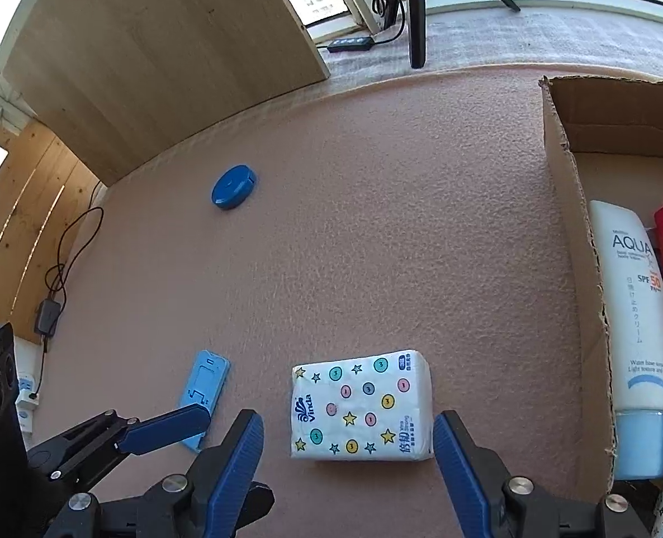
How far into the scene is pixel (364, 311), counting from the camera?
~21.3 cm
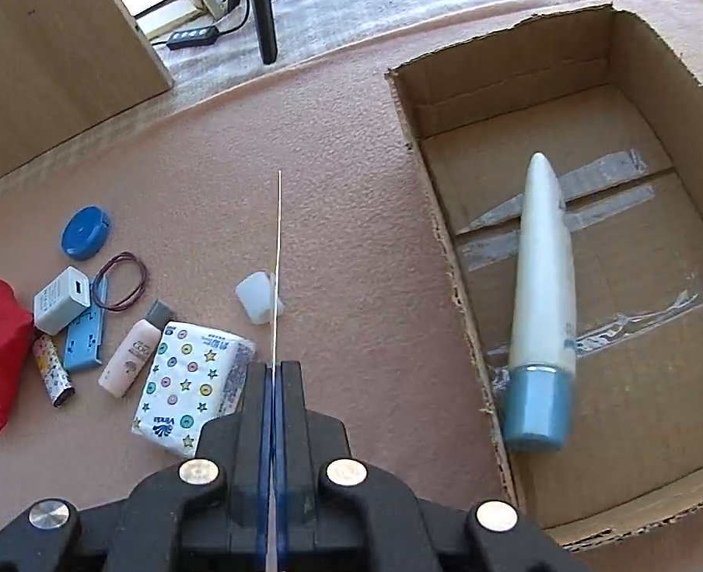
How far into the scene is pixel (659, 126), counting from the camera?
~24.4 cm
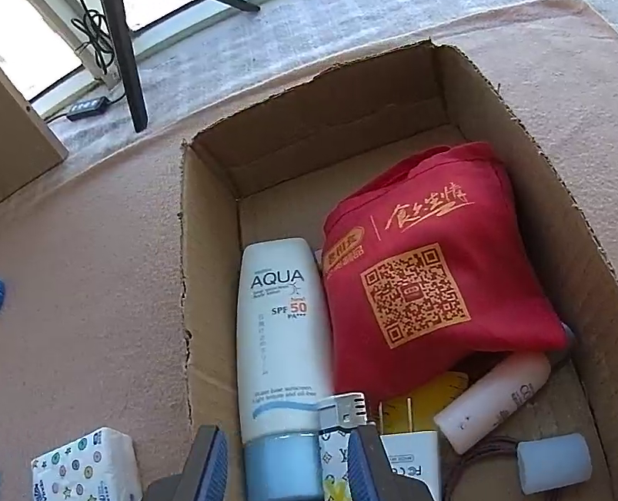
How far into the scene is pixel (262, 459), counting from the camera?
~18.3 cm
